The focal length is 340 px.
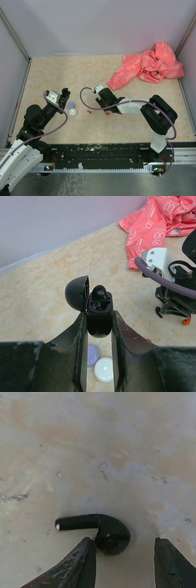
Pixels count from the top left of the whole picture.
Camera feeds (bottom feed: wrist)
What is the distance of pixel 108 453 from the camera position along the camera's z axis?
14.8cm

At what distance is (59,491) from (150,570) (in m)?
0.056

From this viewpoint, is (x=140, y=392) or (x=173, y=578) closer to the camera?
(x=173, y=578)

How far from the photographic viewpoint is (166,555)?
4.56 inches

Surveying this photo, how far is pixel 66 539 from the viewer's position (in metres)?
0.152

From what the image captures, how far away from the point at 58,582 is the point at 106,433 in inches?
2.95

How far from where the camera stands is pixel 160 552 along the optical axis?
0.404 feet

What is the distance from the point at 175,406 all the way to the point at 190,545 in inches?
2.54

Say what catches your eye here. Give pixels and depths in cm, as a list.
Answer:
- black earbud (112, 534): 14.8 cm

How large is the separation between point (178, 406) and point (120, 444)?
1.22 inches

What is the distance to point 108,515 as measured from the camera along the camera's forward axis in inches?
5.95

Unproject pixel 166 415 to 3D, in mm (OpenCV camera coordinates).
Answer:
(31, -33, 147)

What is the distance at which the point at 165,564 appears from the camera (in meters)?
0.108

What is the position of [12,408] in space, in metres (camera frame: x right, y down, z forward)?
(-0.035, -0.034, 0.145)

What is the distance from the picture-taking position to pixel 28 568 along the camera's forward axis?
0.501 ft

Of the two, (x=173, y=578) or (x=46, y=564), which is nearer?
(x=173, y=578)

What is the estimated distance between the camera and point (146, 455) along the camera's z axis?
149 millimetres
